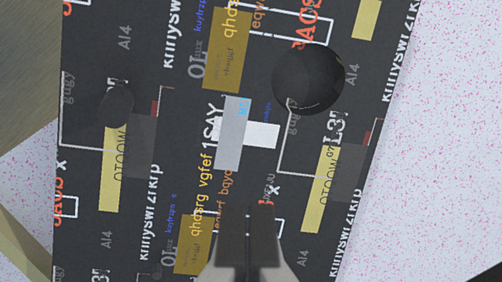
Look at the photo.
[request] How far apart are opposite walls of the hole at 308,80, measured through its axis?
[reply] 4 centimeters
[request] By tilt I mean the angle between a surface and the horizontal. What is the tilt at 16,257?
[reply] 0 deg
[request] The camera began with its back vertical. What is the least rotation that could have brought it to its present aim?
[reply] 66 deg
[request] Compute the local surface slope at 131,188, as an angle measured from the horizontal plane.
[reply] 0 deg
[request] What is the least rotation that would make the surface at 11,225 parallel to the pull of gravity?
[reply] 0 deg
